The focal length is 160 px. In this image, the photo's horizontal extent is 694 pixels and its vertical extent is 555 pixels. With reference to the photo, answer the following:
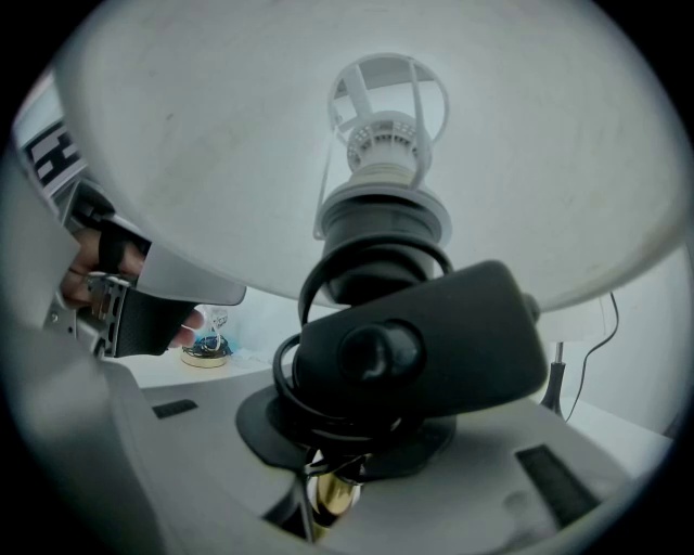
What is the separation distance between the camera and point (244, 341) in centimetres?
56.6

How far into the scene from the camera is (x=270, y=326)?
1.810ft

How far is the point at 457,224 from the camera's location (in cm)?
40.7

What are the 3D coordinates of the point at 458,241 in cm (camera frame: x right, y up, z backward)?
(30.3, 9.7, -39.7)

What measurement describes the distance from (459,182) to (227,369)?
924 millimetres

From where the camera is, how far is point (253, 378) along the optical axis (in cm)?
37.7

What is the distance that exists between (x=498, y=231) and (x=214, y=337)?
36.22 inches

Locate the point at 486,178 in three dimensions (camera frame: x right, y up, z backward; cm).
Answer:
(45.8, 32.5, -39.8)

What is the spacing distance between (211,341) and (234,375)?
0.14m

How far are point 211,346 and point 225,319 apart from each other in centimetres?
14.3

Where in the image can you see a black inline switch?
[418, 352]

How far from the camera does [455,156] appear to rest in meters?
0.45

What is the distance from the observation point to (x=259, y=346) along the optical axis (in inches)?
21.28

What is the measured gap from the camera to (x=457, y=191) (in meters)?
0.43

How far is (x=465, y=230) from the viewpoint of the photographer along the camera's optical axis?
39.4 cm
